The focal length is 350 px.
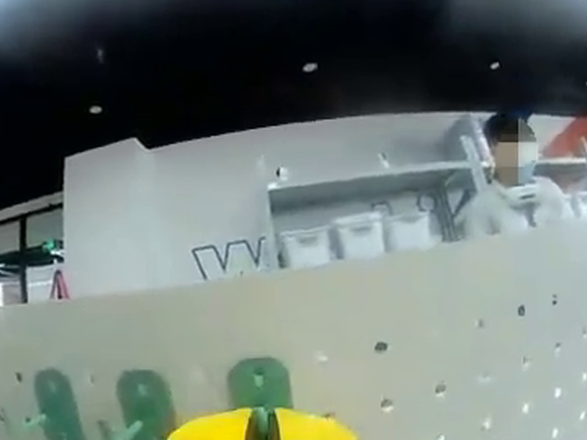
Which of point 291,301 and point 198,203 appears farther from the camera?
point 198,203

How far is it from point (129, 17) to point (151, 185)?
1.500 m

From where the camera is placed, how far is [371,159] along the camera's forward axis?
9.435ft

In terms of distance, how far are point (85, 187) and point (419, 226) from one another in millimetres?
2641

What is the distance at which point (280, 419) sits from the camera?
0.325ft

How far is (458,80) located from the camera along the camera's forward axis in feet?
8.746

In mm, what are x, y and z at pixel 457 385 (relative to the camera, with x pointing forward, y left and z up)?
(132, -76, -72)

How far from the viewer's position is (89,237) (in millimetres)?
2487

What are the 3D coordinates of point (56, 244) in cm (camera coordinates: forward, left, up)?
(319.4, 261.4, -22.7)

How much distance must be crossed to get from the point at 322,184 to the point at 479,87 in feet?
6.425

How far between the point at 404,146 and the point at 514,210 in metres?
1.805

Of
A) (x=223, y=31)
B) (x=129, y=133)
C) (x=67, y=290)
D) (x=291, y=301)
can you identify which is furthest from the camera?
(x=129, y=133)

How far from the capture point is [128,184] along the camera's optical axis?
8.600 ft

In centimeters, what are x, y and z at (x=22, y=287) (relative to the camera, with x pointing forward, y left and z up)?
(308.7, 315.4, -72.9)

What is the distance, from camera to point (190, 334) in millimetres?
133

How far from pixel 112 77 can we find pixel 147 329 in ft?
7.962

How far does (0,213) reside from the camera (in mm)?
3177

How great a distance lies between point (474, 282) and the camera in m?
0.143

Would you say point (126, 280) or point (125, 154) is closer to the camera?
point (126, 280)

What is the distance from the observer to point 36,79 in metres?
1.738

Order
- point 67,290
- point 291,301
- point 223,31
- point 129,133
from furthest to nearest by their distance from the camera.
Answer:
1. point 129,133
2. point 67,290
3. point 223,31
4. point 291,301

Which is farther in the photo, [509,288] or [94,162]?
[94,162]

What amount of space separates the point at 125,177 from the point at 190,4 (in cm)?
157.0
